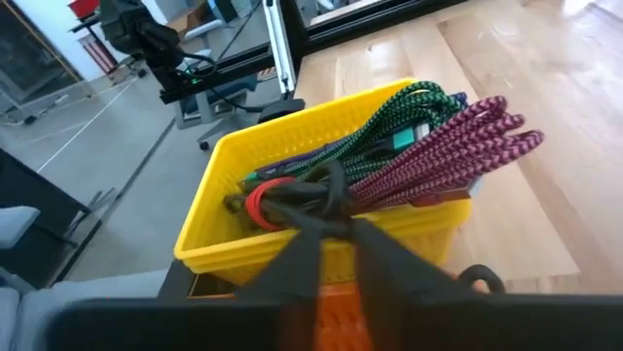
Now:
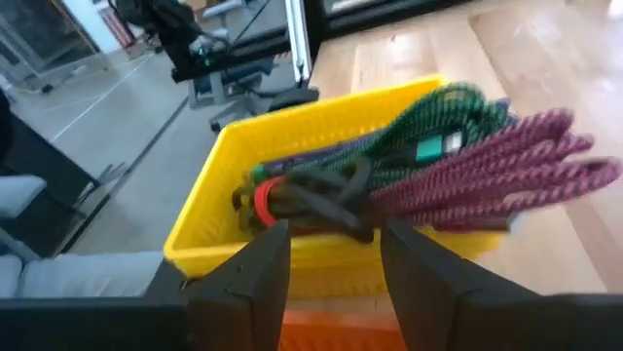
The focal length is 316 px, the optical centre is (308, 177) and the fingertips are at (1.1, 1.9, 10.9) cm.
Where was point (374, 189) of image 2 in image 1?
[356, 181]
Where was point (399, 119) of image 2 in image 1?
[375, 117]
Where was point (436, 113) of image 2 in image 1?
[405, 108]
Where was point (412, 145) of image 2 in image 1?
[387, 138]
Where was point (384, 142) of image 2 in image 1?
[365, 138]
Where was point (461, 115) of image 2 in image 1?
[426, 108]
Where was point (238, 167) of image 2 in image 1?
[235, 175]
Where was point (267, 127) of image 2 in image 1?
[258, 136]
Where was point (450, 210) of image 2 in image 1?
[421, 186]
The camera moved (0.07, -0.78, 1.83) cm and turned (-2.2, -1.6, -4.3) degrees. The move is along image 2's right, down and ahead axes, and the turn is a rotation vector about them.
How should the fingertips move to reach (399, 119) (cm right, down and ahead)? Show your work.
Match in image 1: (375, 117)
Lens distortion: small
Corrected for the turn = (375, 117) rotated by (2.2, 1.6, 4.3) degrees = (390, 110)
Shift in x = 390 - 399 = -9 px, too small to triangulate
Estimated depth ≈ 12.7 cm
Right of the camera = (x - centre x) · depth / focal length = (399 - 308) · 12.7 / 316 = 3.7 cm
Down from the camera = (y - centre y) · depth / focal length = (119 - 177) · 12.7 / 316 = -2.3 cm
From the fingertips = (right, down, depth) - fingertips = (3.7, -2.3, 12.7) - (1.1, 1.9, 10.9) = (2.6, -4.2, 1.8) cm
If I closed now, would that point be between the fingertips? no
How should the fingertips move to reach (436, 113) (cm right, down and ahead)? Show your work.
Match in image 1: (405, 108)
Lens distortion: small
Corrected for the turn = (405, 108) rotated by (2.2, 1.6, 4.3) degrees = (421, 102)
Shift in x = 421 - 436 = -15 px
Pixels from centre = 421 - 308 = 113 px
Depth = (focal length · move right - pixels from centre · move ahead) / shift = (316 · 0.07 - 113 · 1.83) / (-15) = (22.12 - 206.79) / (-15) = -184.67 / (-15) = 12.3 cm
Right of the camera = (x - centre x) · depth / focal length = (436 - 308) · 12.3 / 316 = 5.0 cm
Down from the camera = (y - centre y) · depth / focal length = (113 - 177) · 12.3 / 316 = -2.5 cm
From the fingertips = (right, down, depth) - fingertips = (5.0, -2.5, 12.3) - (1.1, 1.9, 10.9) = (3.9, -4.4, 1.4) cm
If I closed now, would that point be between the fingertips? no
